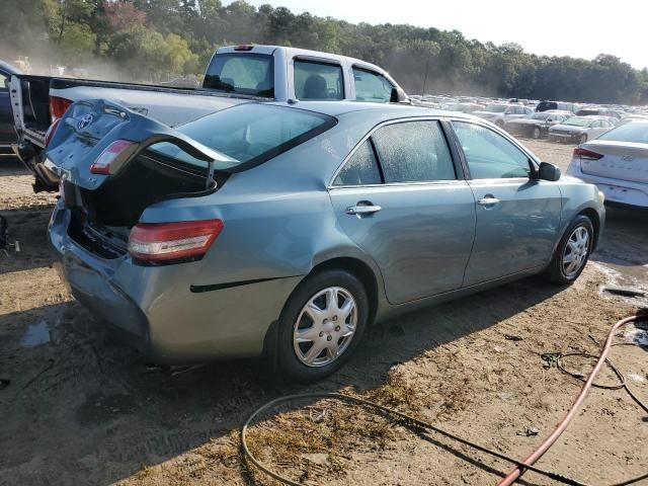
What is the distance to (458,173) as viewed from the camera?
402cm

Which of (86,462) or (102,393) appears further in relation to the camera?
(102,393)

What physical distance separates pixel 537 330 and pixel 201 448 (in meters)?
2.82

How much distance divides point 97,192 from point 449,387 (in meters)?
2.45

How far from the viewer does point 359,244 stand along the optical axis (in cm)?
326

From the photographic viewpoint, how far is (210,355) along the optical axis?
290 centimetres

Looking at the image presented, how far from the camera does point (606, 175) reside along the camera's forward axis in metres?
7.72

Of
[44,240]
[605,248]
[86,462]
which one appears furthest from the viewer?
[605,248]

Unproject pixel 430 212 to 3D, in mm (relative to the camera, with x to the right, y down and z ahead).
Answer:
(704, -204, 3688)

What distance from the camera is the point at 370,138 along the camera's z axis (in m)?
3.52

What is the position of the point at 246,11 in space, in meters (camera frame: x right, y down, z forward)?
(-11.04, -32.98, 79.75)

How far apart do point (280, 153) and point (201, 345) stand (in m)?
1.15

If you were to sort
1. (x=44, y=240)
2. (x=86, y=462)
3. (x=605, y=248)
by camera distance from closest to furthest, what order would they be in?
1. (x=86, y=462)
2. (x=44, y=240)
3. (x=605, y=248)

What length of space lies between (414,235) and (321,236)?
789mm

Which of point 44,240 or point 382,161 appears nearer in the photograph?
point 382,161

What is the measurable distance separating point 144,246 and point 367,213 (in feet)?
4.30

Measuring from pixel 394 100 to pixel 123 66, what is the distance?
48.2m

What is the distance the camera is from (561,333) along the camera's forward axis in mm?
4348

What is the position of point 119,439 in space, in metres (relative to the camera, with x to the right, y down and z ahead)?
(-1.00, 0.96, 2.73)

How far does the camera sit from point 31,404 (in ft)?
9.73

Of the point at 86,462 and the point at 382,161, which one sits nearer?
the point at 86,462

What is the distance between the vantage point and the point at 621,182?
7551 mm

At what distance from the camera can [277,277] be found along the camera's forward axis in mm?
2914
